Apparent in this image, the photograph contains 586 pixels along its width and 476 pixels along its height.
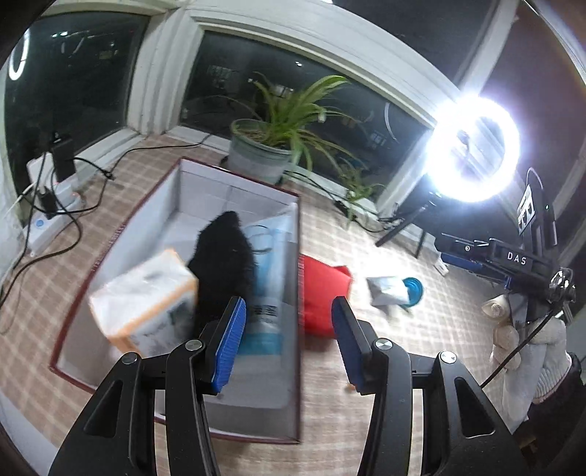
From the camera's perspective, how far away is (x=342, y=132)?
0.515m

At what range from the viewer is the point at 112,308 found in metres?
0.114

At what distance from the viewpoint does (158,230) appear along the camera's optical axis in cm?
28.9

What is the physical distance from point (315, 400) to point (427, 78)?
2.126 ft

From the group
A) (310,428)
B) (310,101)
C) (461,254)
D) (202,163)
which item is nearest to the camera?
(461,254)

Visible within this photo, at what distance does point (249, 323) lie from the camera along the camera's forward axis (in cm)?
19.1

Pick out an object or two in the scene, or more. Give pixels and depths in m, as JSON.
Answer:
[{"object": "box", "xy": [234, 190], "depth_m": 0.322}]

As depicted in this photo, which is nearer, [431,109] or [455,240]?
[455,240]

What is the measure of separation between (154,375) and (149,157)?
0.507m

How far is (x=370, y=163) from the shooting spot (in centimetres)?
56.6

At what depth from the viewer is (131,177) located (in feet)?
1.151

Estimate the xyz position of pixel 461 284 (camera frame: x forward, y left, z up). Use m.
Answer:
(0.627, -0.620, -0.144)

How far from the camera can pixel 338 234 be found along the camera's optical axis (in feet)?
1.611

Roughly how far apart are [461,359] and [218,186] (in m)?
0.637

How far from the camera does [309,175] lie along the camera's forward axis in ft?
1.952

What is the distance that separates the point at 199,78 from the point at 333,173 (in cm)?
45.6

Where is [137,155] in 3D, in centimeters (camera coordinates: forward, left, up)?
(40.3, 34.5, 20.4)

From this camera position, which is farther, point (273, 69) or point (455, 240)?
point (273, 69)
